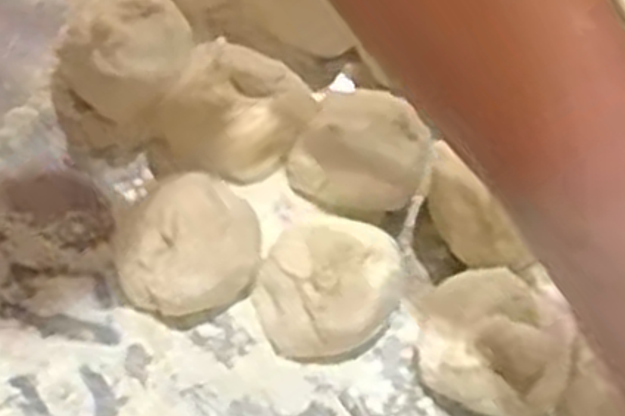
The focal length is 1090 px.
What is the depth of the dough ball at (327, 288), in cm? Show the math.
Edge pixels: (252, 291), (401, 291)
Actual size ≈ 5.3 cm
Size in pixels = 401 − 252 = 149 px
Distance = focal length × actual size ÷ size in pixels = 1090 × 5.3 ÷ 149 = 38.8 cm
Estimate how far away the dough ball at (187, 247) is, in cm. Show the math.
Edge pixels: (187, 172), (187, 323)
Actual size ≈ 5.5 cm
Size in pixels = 323 − 172 = 151 px
Distance = focal length × actual size ÷ size in pixels = 1090 × 5.5 ÷ 151 = 39.7 cm
